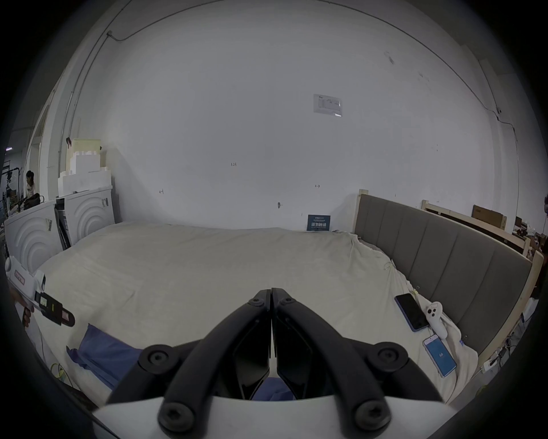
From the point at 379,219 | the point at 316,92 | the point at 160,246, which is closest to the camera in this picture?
the point at 160,246

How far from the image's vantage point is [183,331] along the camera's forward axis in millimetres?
314

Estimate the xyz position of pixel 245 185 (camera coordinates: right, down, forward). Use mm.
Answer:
(-203, -243, 1131)

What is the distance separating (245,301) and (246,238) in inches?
20.59

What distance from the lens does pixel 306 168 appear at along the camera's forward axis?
3.612 ft

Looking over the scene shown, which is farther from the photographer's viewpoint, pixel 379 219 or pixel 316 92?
pixel 316 92

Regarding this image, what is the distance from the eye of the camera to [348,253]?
76.9 cm

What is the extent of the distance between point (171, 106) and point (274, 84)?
33.54 inches

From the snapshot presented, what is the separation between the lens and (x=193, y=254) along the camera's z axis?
2.341ft

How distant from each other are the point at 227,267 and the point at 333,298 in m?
0.423

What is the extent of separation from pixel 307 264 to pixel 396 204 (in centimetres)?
54.5

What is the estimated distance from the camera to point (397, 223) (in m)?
0.636

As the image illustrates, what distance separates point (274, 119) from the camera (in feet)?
3.310

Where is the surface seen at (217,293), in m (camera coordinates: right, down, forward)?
(-0.188, 0.244, 0.479)

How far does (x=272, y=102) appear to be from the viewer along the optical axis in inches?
38.23

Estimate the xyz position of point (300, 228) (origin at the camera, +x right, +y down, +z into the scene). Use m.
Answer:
(0.197, 0.066, 1.212)

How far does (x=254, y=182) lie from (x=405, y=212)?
94.7cm

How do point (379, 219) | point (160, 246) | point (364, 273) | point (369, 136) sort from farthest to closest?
point (369, 136)
point (379, 219)
point (160, 246)
point (364, 273)

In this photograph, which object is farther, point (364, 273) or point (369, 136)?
point (369, 136)

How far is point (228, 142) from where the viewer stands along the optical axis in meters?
1.048

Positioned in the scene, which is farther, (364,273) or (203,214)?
(203,214)

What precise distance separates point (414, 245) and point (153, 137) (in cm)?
186.7

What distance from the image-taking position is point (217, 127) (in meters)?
1.016
